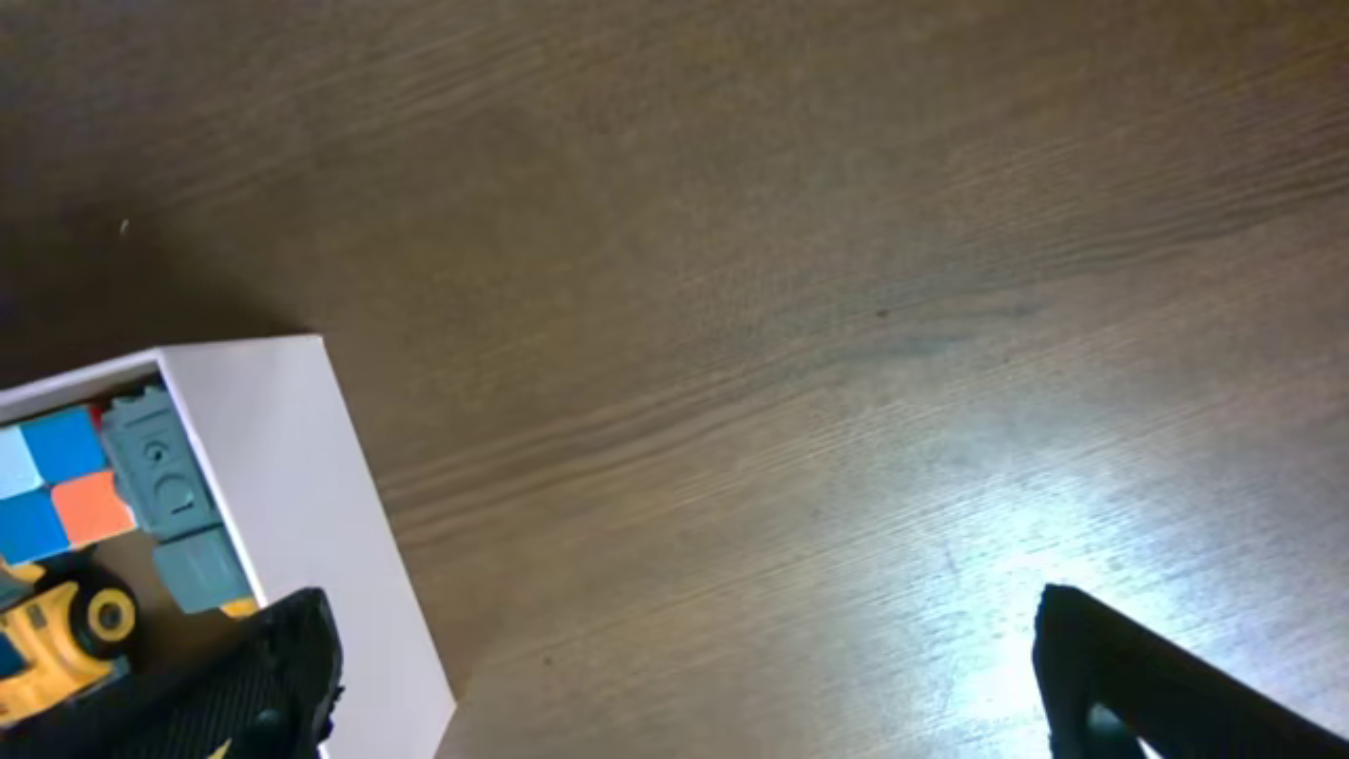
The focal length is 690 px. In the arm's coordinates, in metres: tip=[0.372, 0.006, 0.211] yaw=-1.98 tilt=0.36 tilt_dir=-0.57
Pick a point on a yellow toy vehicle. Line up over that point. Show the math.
Yellow toy vehicle: at (68, 629)
Spot straight below the gripper: (643, 417)
Gap right in the image: about -0.232 m
Gap up in the image: about -0.080 m
Image right, in the arm's axes = (cos(yaw), sin(yaw)) = (cos(-1.98), sin(-1.98)) = (-0.398, -0.917)
Image up, in the arm's axes = (-sin(yaw), cos(yaw)) = (0.917, -0.398)
Move = gap right * image right + gap up * image up = -0.232 * (-0.398, -0.917) + (-0.080) * (0.917, -0.398) = (0.019, 0.245) m
Target = tip + move = (0.372, 0.006) + (0.019, 0.245) = (0.391, 0.251) m
Length of the move = sqrt(0.019^2 + 0.245^2) = 0.246 m
Lined up already (within 0.02 m)? 0.246 >= 0.02, so no
